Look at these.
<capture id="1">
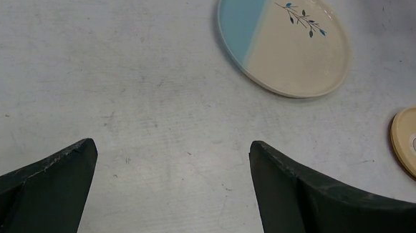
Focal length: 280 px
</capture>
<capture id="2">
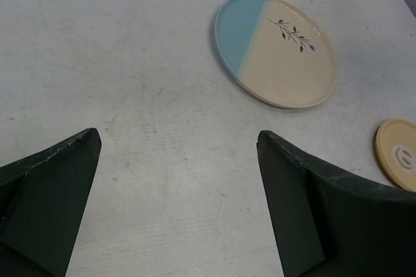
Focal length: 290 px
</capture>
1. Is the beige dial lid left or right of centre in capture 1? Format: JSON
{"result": "right"}
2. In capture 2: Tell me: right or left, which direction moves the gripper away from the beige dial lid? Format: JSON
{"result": "left"}
